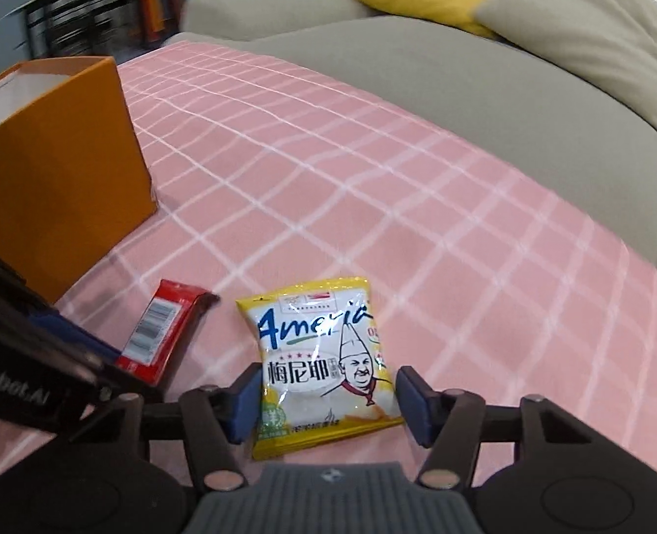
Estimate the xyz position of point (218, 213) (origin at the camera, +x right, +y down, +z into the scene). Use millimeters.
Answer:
(-77, -38, 251)

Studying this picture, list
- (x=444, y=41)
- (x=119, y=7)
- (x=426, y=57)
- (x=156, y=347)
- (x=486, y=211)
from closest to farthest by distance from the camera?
(x=156, y=347), (x=486, y=211), (x=426, y=57), (x=444, y=41), (x=119, y=7)

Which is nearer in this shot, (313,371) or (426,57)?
(313,371)

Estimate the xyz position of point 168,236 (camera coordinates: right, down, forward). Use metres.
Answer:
(-0.110, -0.022, 0.238)

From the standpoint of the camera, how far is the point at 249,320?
16.4cm

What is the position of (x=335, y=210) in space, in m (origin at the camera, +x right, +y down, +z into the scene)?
(0.005, -0.038, 0.249)

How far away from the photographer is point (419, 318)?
19.5 centimetres

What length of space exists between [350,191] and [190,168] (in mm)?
136

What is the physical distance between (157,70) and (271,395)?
54.4 cm

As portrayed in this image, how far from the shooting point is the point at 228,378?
173mm

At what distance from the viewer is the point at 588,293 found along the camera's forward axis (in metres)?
0.207

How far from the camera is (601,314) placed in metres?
0.196

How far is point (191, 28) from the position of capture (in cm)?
68.4

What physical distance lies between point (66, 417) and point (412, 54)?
572 mm

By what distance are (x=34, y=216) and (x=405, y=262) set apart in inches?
8.72

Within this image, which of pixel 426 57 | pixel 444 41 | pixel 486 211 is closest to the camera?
pixel 486 211

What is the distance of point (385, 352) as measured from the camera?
18.2 centimetres

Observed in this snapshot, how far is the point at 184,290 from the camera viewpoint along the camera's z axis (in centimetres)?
18.6

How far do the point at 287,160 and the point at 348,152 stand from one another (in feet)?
0.166

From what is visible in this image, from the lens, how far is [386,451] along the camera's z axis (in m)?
0.140

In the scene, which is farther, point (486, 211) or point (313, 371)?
point (486, 211)

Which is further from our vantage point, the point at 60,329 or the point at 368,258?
the point at 368,258

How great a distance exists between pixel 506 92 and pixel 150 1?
95.49 inches
